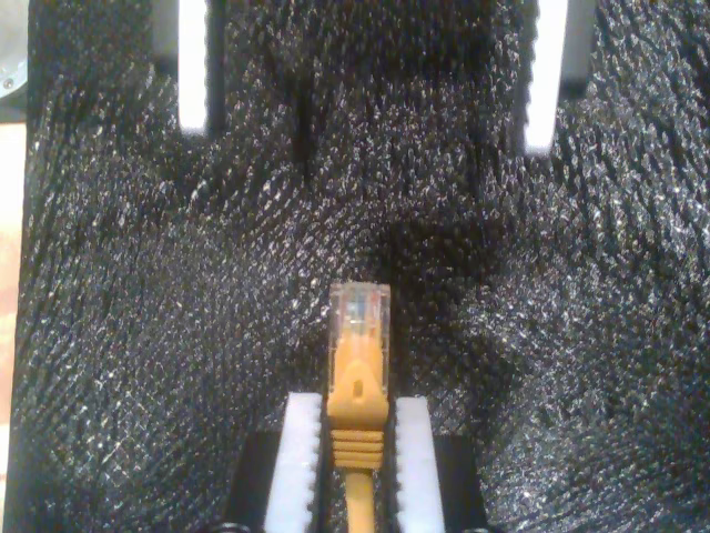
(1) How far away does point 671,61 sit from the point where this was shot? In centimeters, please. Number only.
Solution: 41.4
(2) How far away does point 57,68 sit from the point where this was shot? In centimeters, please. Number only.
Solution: 46.5
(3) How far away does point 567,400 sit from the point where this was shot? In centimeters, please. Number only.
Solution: 40.2
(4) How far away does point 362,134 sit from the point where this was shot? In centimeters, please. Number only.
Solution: 43.4
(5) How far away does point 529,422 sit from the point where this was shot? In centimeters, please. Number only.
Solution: 40.3
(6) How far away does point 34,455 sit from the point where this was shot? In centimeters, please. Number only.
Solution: 44.3
